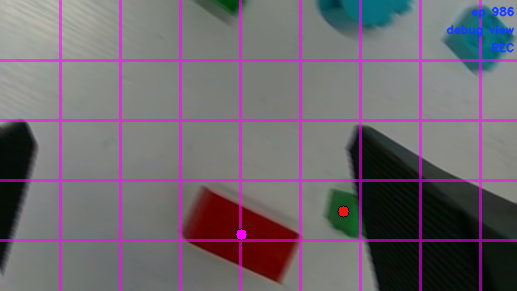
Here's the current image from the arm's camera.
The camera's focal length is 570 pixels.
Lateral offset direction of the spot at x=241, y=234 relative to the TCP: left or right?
I'm going with right.
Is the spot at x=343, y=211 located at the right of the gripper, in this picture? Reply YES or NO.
YES
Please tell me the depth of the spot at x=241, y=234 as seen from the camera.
0.326 m, roughly.
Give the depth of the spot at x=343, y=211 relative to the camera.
About 0.342 m from the camera.
